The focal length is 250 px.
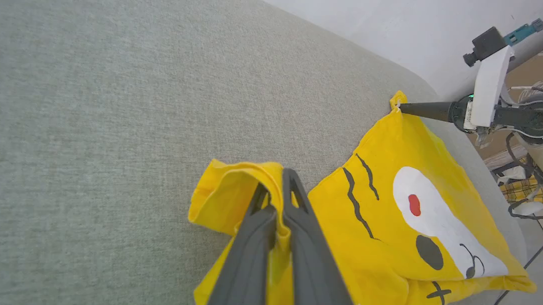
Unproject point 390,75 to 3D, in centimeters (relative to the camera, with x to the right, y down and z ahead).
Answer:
(19.9, -12.9, 39.9)

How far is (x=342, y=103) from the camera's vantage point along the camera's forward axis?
0.28m

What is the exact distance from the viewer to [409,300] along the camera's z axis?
0.588ft

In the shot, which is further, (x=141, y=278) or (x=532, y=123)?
(x=532, y=123)

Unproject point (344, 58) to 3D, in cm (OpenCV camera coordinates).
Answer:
(10.4, -13.6, 34.5)

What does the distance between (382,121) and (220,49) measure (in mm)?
207

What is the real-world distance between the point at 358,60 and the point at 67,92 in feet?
1.15

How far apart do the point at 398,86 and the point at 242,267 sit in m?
0.42

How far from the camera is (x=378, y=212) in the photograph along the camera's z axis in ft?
0.71

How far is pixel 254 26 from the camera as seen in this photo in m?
0.28

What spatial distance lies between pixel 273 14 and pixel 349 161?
217 mm

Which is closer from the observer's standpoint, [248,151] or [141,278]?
[141,278]

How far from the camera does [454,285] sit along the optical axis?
21.7 centimetres

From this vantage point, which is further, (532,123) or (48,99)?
(532,123)

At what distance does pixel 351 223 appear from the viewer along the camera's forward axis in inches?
7.67

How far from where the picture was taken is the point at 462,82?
0.88 m

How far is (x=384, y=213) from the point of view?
0.22m

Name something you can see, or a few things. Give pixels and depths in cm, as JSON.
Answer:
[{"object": "plaid cloth", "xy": [524, 187], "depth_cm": 92.9}]
